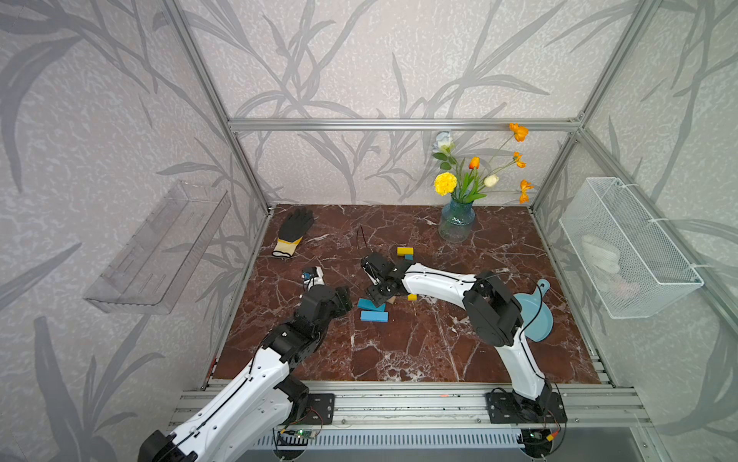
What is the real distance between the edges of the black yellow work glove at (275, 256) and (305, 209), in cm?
24.4
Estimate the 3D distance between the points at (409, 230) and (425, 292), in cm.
52.9
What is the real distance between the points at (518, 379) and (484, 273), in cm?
26.5
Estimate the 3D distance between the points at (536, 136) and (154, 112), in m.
1.16
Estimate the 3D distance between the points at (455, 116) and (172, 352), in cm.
109.6
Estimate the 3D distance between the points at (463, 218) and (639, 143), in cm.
52.7
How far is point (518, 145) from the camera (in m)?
1.06
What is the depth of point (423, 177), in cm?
116.8
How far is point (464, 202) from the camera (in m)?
1.02
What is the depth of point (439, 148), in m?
0.98
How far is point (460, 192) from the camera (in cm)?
98.1
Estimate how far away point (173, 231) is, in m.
0.75
